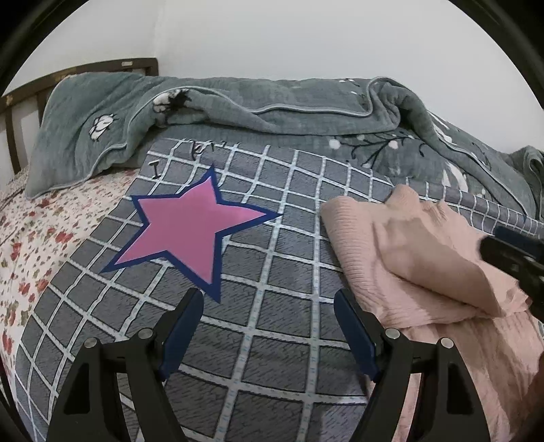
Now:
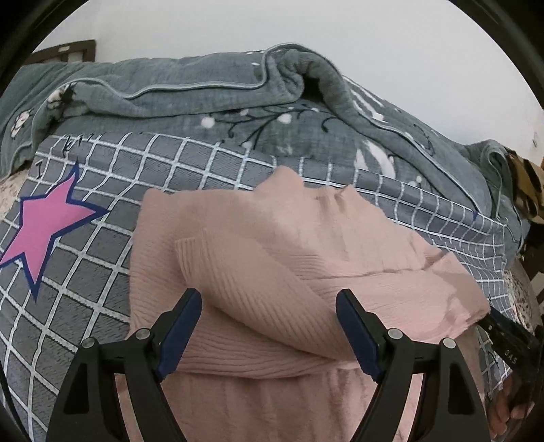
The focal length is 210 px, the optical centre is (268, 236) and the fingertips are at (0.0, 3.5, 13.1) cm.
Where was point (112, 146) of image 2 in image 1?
[256, 156]
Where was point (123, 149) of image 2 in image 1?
[269, 160]
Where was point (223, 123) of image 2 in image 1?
[346, 145]
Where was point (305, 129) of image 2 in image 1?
[408, 154]
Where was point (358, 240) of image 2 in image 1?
[459, 241]
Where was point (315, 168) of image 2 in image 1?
[417, 186]
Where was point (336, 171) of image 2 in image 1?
[431, 189]
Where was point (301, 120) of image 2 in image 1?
[405, 147]
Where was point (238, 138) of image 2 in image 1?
[359, 160]
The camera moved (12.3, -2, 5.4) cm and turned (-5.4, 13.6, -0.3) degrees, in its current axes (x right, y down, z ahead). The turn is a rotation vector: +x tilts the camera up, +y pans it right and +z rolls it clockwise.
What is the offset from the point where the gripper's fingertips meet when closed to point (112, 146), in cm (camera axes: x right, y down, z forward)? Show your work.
In image 1: (256, 156)
Lens distortion: too large to triangulate
Estimated depth ≈ 19.7 cm
Right of the camera ≈ -20.3 cm
Down from the camera ≈ -11.7 cm
From the fingertips = (right, down, depth) - fingertips = (-20.3, -11.7, 19.7) - (0.0, 3.5, 13.1) = (-20.3, -15.2, 6.6) cm
Is that point where the fingertips would close? no
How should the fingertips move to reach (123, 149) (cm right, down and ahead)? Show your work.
In image 1: (269, 160)
Lens distortion: too large to triangulate
Estimated depth ≈ 20.4 cm
Right of the camera ≈ -18.6 cm
Down from the camera ≈ -11.2 cm
From the fingertips = (right, down, depth) - fingertips = (-18.6, -11.2, 20.4) - (0.0, 3.5, 13.1) = (-18.6, -14.7, 7.3) cm
Is that point where the fingertips would close? no
